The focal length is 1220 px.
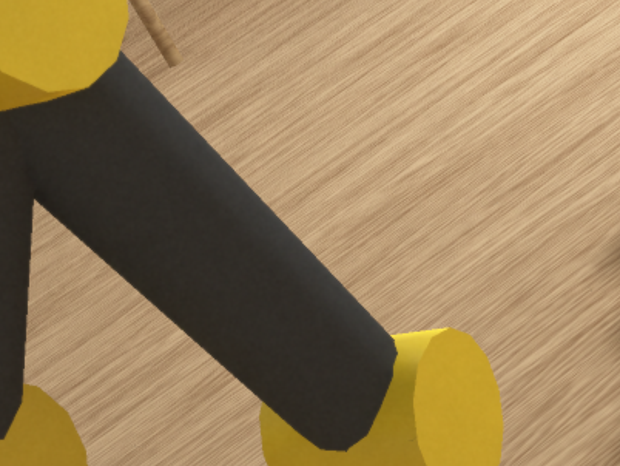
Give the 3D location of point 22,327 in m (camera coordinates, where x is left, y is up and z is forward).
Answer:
(0.115, -0.038, 0.487)

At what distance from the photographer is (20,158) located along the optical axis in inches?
17.84

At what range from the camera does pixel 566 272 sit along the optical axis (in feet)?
3.246

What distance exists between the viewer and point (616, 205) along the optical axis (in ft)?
3.400

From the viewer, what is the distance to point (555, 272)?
99.7cm

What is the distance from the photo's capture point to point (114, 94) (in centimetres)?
45.9

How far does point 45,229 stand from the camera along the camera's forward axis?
1718mm

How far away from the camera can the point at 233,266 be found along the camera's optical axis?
19.94 inches

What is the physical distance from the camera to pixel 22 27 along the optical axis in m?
0.410

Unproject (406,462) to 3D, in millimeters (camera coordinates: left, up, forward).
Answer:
(-45, -108, 570)

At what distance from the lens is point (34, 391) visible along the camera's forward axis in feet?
1.668
